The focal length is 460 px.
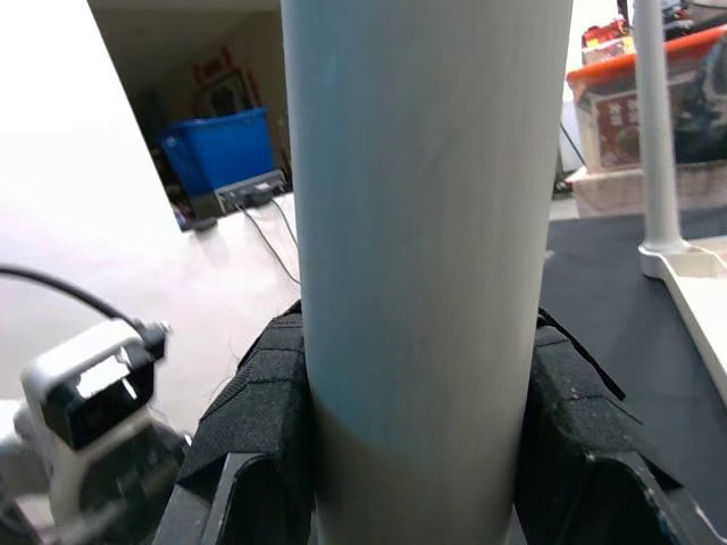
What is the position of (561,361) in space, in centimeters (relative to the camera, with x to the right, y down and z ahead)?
(3.2, 1.5, 7.4)

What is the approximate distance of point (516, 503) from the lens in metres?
0.078

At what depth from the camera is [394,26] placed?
0.054 meters

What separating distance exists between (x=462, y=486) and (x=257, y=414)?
3.1cm

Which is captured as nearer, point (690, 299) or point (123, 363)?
point (123, 363)

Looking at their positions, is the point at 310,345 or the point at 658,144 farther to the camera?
the point at 658,144

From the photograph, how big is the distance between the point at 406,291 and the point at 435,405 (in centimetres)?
1.6

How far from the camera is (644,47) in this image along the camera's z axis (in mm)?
553

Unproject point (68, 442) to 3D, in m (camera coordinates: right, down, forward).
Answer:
(-0.136, 0.081, 0.217)

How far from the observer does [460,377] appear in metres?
0.061

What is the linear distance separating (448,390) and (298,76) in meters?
0.046

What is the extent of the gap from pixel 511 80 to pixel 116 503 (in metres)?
0.257

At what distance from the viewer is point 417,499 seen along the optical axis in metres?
0.067

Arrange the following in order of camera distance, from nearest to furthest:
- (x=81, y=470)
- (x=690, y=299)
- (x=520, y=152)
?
(x=520, y=152), (x=81, y=470), (x=690, y=299)

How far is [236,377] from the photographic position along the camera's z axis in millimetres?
74

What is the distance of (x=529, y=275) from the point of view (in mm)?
62

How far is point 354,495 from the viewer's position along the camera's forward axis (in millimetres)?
70

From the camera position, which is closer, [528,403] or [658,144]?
[528,403]

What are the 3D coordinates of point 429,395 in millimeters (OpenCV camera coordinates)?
(9, 17, 61)

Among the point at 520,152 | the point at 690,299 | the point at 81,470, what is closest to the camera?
the point at 520,152

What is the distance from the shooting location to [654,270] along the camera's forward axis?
0.642 m

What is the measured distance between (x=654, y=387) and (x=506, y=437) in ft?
1.573
